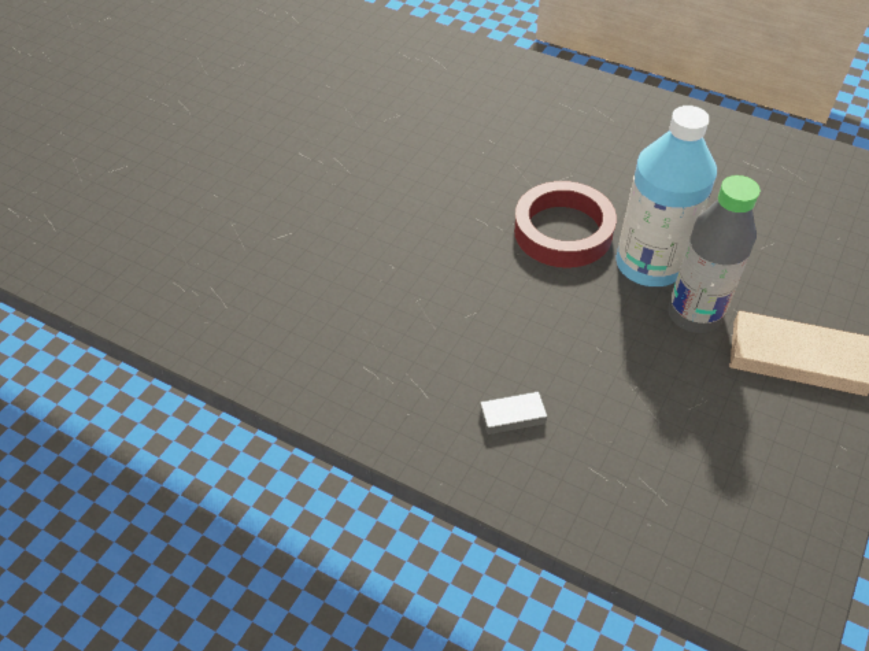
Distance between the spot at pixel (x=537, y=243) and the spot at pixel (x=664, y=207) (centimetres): 13.3 cm
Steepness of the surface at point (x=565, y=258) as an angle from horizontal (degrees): 90 degrees
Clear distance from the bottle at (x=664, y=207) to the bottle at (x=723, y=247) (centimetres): 1.4 cm
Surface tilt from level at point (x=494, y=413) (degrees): 0 degrees
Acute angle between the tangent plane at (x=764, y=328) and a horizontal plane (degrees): 0 degrees
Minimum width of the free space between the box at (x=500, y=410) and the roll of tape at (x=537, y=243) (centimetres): 16.4 cm
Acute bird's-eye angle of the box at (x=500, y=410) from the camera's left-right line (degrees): 12 degrees
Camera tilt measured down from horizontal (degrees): 50 degrees
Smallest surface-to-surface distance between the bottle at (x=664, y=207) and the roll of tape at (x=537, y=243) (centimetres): 0.9 cm
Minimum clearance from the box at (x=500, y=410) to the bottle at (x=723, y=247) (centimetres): 16.2 cm
